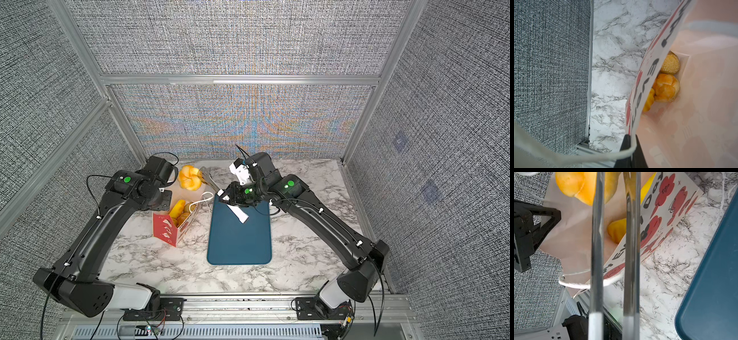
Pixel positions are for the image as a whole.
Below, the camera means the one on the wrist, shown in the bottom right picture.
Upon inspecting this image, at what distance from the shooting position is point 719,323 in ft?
1.125

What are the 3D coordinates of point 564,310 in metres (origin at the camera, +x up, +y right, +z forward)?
(-0.214, -0.260, 0.719)

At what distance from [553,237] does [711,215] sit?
1.026ft

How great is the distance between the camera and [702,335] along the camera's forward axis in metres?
0.361

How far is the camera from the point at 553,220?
26.1 cm

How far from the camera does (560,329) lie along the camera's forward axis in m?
0.421

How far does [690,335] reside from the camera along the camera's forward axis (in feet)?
1.227

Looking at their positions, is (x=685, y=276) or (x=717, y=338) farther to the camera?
(x=685, y=276)

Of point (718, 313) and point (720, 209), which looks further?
point (720, 209)

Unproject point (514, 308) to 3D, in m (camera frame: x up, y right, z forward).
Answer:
(-0.191, -0.431, 0.651)

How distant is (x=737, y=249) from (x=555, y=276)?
2.046ft

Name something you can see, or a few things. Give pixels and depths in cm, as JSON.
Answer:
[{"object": "paper bag", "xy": [663, 197], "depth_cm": 25.4}]

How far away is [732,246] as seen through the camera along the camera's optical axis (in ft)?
1.133

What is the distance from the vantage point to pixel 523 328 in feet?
2.305

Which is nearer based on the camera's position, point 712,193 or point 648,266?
point 712,193

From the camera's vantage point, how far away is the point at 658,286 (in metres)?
0.445

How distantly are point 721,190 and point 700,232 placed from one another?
8.4cm

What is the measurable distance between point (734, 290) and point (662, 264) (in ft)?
0.518
